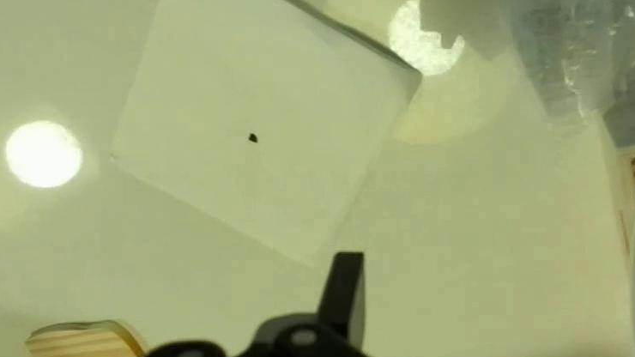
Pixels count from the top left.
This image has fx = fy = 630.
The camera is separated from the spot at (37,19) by 13.0 inches.
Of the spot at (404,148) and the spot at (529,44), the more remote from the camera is the spot at (404,148).
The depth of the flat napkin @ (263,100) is 12.4 inches.
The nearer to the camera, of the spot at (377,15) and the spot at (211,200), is the spot at (377,15).
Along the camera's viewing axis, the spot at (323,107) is 12.1 inches out.
